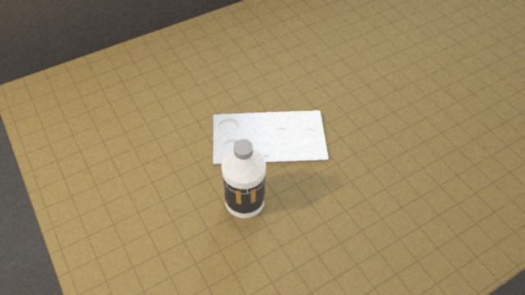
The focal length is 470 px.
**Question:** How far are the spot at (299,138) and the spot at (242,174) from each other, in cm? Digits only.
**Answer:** 22.4

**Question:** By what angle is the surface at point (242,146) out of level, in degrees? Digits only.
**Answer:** 0

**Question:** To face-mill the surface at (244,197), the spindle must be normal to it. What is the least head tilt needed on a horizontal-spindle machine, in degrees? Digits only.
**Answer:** 0

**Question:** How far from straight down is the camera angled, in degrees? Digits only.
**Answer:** 37

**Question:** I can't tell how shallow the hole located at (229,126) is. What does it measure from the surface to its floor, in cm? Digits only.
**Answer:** 0.5

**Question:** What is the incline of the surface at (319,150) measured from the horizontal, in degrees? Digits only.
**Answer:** 0

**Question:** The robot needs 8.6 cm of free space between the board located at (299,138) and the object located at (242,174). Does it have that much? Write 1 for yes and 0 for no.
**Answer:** 0

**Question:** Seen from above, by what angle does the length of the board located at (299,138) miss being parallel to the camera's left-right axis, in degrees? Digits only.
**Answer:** 3

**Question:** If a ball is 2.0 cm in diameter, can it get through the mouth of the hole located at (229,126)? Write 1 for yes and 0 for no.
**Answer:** 1

